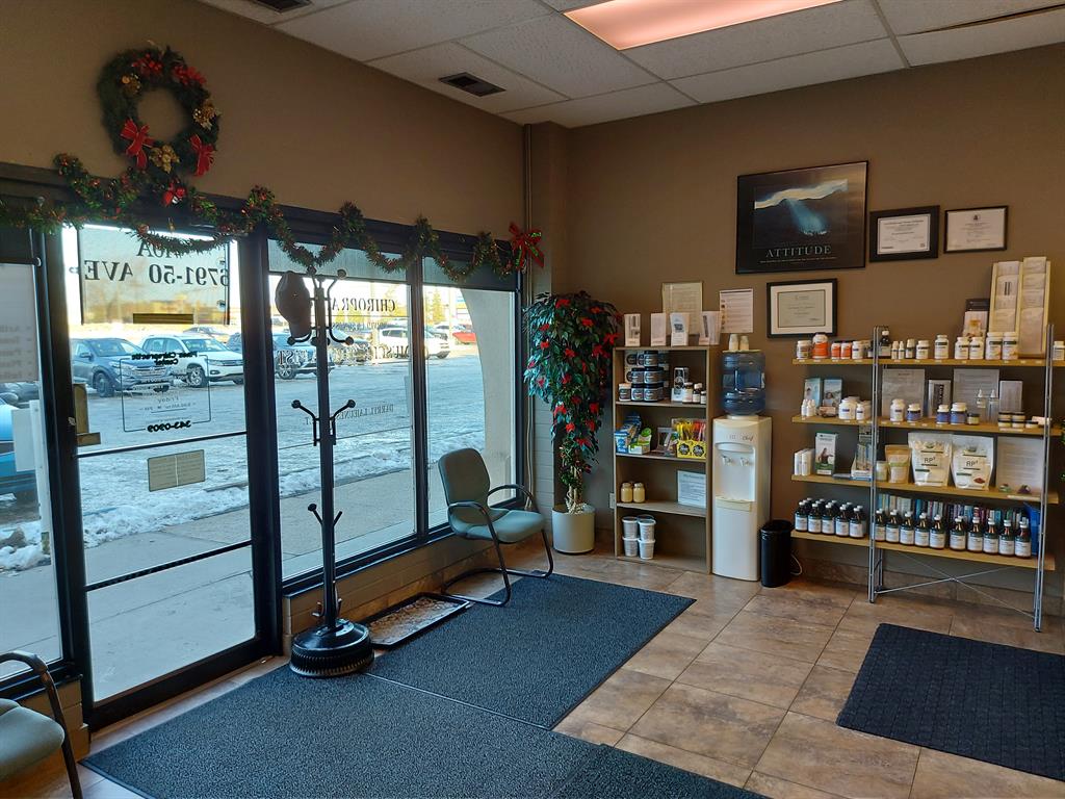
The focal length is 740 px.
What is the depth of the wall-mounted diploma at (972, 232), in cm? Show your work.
Edges: (944, 229), (1007, 229)
True span ≈ 35.2 cm
Apparent span = 1007 − 944 = 63 px
Distance = focal length × true span / apparent span = 740 × 35.2 / 63 = 413.5 cm
